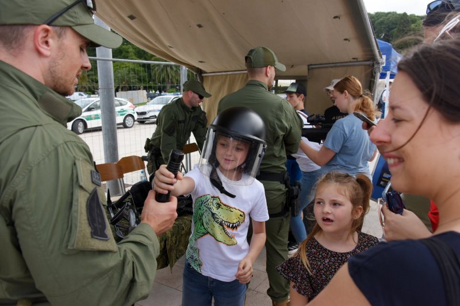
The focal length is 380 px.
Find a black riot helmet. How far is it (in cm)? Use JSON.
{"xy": [234, 146], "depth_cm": 166.0}
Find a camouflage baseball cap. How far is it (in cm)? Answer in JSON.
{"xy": [263, 58], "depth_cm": 237.2}
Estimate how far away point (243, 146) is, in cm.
166.3
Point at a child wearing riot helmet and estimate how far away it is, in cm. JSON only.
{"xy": [223, 209], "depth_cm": 162.9}
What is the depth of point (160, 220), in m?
1.274
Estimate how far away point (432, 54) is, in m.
0.873
